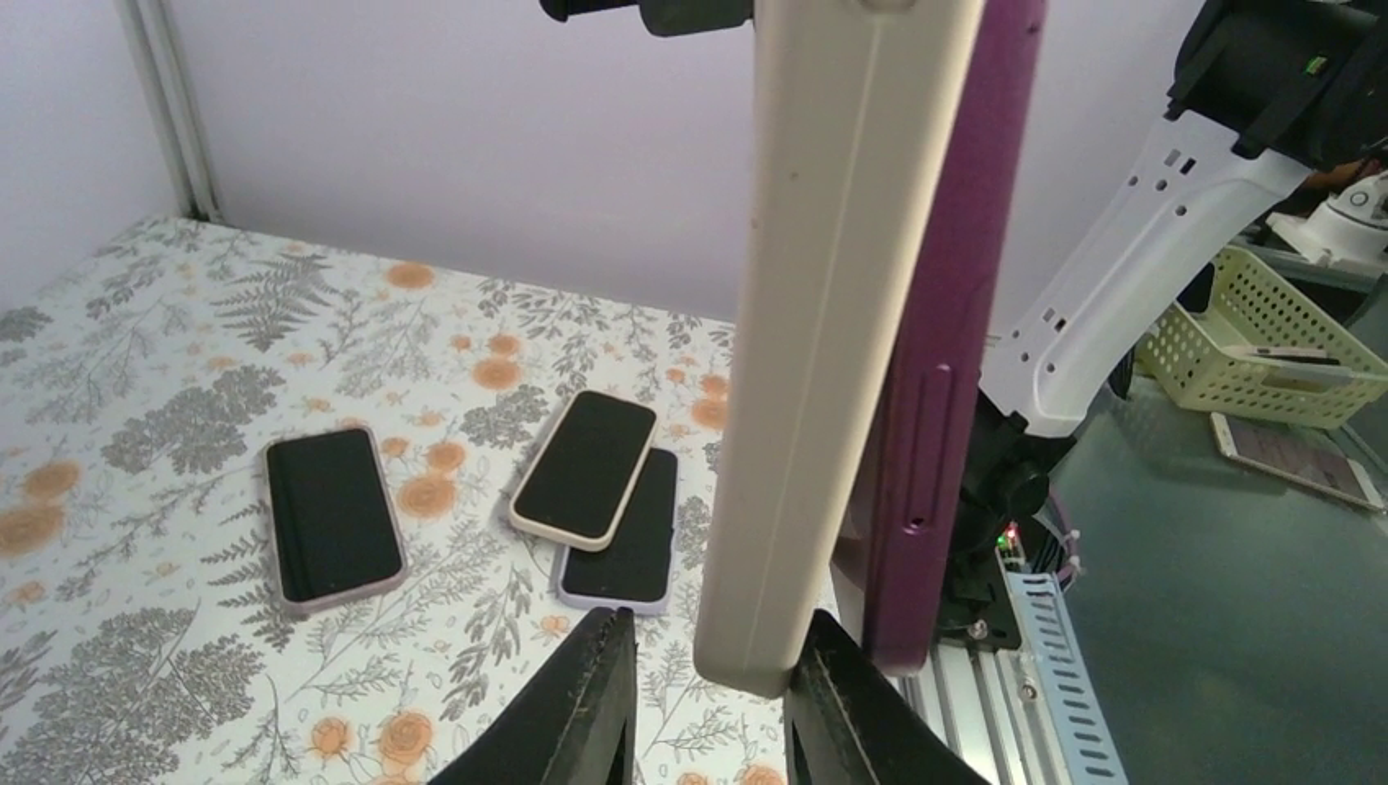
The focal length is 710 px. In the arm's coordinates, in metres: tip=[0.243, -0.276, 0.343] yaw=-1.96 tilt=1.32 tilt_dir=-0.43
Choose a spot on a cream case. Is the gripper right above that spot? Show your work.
Cream case: at (835, 327)
Going straight down, the gripper lands at: (710, 646)
Gap right in the image ≈ 0.000 m
Gap up in the image ≈ -0.006 m (measured in the arm's xy plane; from this camera angle, the point appears above the landing spot)
Image right, in the arm's axes = (cos(yaw), sin(yaw)) = (cos(-1.96), sin(-1.96)) = (-0.379, -0.925)
Image up, in the arm's axes = (-sin(yaw), cos(yaw)) = (0.925, -0.379)
Move = gap right × image right + gap up × image up = 0.000 × (-0.379, -0.925) + (-0.006) × (0.925, -0.379) = (-0.006, 0.002) m
New position = tip + move = (0.243, -0.276) + (-0.006, 0.002) = (0.237, -0.274) m
Distance to move = √((-0.006)² + 0.002²) = 0.006 m
Lined up (within 0.02 m)? 0.006 < 0.02, so yes
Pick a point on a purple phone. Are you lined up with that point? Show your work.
Purple phone: at (955, 327)
Going straight down, the gripper lands at: (710, 646)
Gap right in the image ≈ 0.012 m
Gap up in the image ≈ -0.001 m
Image right, in the arm's axes = (cos(yaw), sin(yaw)) = (cos(-1.96), sin(-1.96)) = (-0.379, -0.925)
Image up, in the arm's axes = (-sin(yaw), cos(yaw)) = (0.925, -0.379)
Move = gap right × image right + gap up × image up = 0.012 × (-0.379, -0.925) + (-0.001) × (0.925, -0.379) = (-0.005, -0.011) m
New position = tip + move = (0.243, -0.276) + (-0.005, -0.011) = (0.238, -0.287) m
Distance to move = √((-0.005)² + (-0.011)²) = 0.012 m
Lined up (within 0.02 m)? 0.012 < 0.02, so yes
